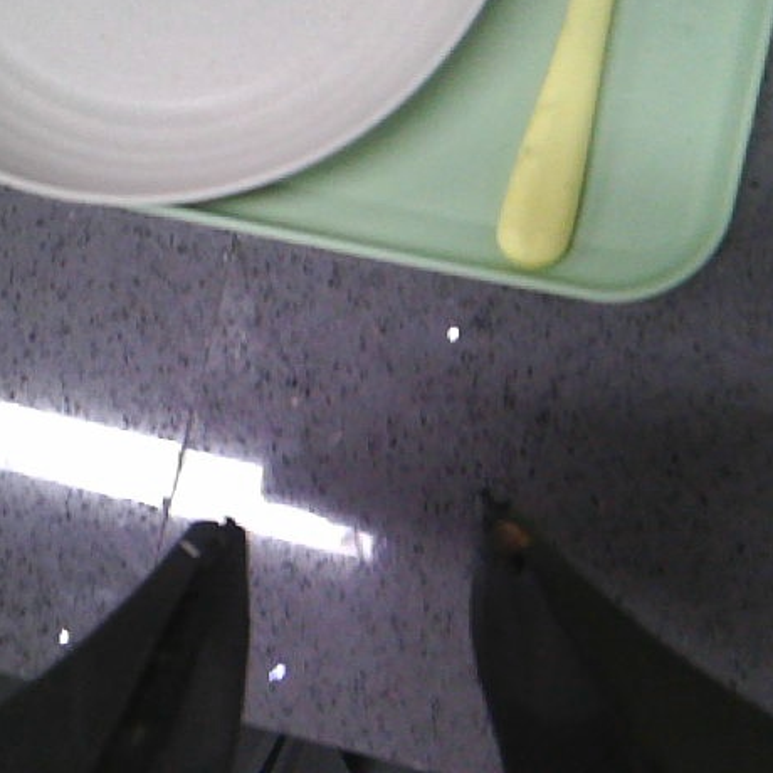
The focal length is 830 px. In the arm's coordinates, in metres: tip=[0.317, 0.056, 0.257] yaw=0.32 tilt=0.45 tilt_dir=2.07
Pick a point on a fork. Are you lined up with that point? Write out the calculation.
Fork: at (558, 116)
Spot straight below the gripper: (399, 489)
Error right in the image ≈ 0.052 m
Error up in the image ≈ 0.111 m
Image right, in the arm's axes = (cos(yaw), sin(yaw)) = (cos(0.32), sin(0.32)) = (0.949, 0.315)
Image up, in the arm's axes = (-sin(yaw), cos(yaw)) = (-0.315, 0.949)
Move = error right × image right + error up × image up = 0.052 × (0.949, 0.315) + 0.111 × (-0.315, 0.949) = (0.014, 0.122) m
Goal = tip + move = (0.317, 0.056) + (0.014, 0.122) = (0.331, 0.178) m
Distance to move = √(0.014² + 0.122²) = 0.123 m
Lined up (within 0.02 m)? 0.123 ≥ 0.02, so no
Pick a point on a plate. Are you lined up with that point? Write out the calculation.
Plate: at (162, 66)
Spot straight below the gripper: (399, 489)
Error right in the image ≈ -0.072 m
Error up in the image ≈ 0.136 m
Image right, in the arm's axes = (cos(yaw), sin(yaw)) = (cos(0.32), sin(0.32)) = (0.949, 0.315)
Image up, in the arm's axes = (-sin(yaw), cos(yaw)) = (-0.315, 0.949)
Move = error right × image right + error up × image up = -0.072 × (0.949, 0.315) + 0.136 × (-0.315, 0.949) = (-0.111, 0.106) m
Goal = tip + move = (0.317, 0.056) + (-0.111, 0.106) = (0.206, 0.162) m
Distance to move = √((-0.111)² + 0.106²) = 0.153 m
Lined up (within 0.02 m)? 0.153 ≥ 0.02, so no
